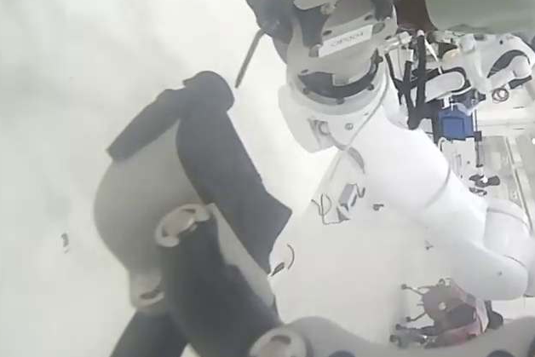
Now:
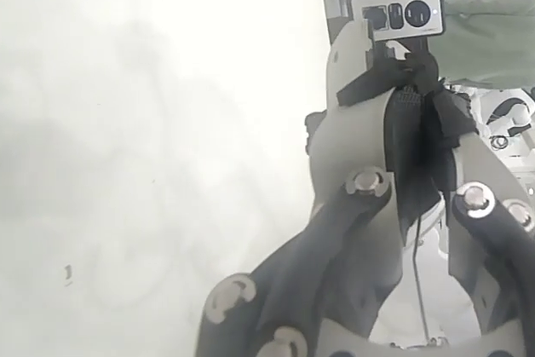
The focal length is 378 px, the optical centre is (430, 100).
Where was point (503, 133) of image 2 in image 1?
[504, 85]
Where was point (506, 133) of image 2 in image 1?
[506, 85]
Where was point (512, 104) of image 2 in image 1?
[512, 56]
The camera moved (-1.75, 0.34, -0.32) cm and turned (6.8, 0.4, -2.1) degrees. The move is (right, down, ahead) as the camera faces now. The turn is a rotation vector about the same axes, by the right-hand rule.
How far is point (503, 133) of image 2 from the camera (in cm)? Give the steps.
Match in image 1: (504, 85)
Lens distortion: small
With the camera's turn undone = (504, 85) rotated by (-6.8, -0.4, 2.1) degrees = (501, 133)
Shift in x = 501 − 503 = -2 px, too small to triangulate
Depth by eye ≈ 256.7 cm
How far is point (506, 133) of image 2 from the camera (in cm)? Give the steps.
Match in image 1: (506, 85)
Lens distortion: small
With the camera's turn undone = (506, 85) rotated by (-6.8, -0.4, 2.1) degrees = (503, 133)
Shift in x = 503 − 506 = -3 px, too small to triangulate
Depth by eye ≈ 256.9 cm
